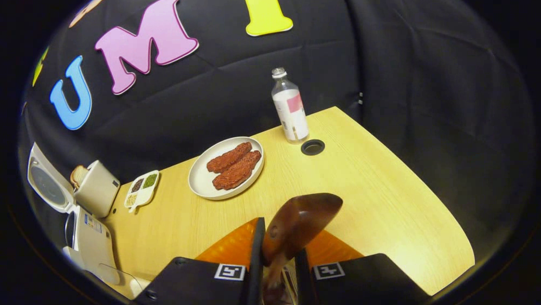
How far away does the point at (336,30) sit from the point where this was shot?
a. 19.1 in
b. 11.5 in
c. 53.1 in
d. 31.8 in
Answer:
a
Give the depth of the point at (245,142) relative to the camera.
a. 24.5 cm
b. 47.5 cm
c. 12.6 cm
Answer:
b
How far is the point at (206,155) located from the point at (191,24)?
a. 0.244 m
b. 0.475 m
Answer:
b
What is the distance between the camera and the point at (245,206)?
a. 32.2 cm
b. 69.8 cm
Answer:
a
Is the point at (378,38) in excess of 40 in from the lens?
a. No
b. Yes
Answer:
a
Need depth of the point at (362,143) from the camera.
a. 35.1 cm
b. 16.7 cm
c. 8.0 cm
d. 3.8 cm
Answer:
a
